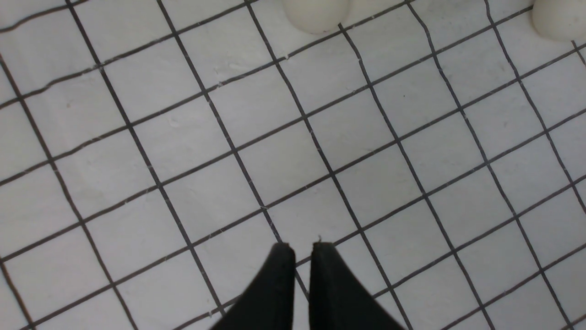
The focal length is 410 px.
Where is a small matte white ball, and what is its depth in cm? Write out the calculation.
Location: (314, 15)
Edge pixels: (287, 16), (345, 16)
Span in pixels = 345 - 287 = 58 px
Actual span: about 3.7 cm
Depth = focal length * actual span / span in pixels = 410 * 3.7 / 58 = 26.2 cm
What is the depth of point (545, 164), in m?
0.281
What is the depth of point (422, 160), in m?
0.269
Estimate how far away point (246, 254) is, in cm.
24.9
